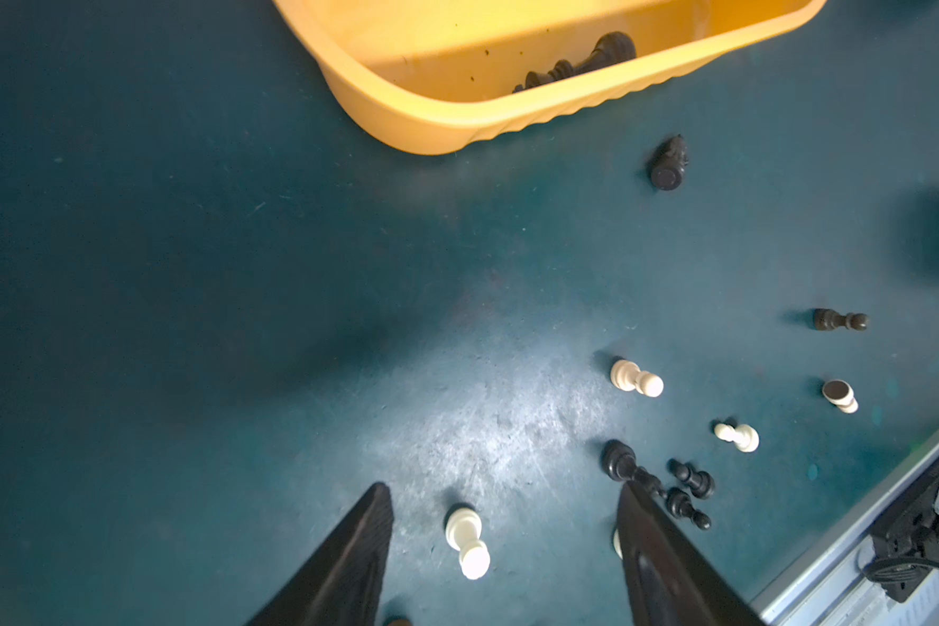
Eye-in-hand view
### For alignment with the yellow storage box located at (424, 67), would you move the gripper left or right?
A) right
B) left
B) left

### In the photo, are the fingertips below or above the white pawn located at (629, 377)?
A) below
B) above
A) below

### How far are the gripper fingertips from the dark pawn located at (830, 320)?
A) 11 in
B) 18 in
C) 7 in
A) 11 in

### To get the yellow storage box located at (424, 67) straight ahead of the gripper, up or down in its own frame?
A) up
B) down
A) up

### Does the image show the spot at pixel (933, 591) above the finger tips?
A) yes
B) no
B) no

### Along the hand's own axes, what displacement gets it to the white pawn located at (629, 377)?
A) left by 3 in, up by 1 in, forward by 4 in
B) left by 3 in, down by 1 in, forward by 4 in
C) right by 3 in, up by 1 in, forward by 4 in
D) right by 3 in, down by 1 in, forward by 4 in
D) right by 3 in, down by 1 in, forward by 4 in

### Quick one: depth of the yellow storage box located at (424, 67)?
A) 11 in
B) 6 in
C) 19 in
B) 6 in

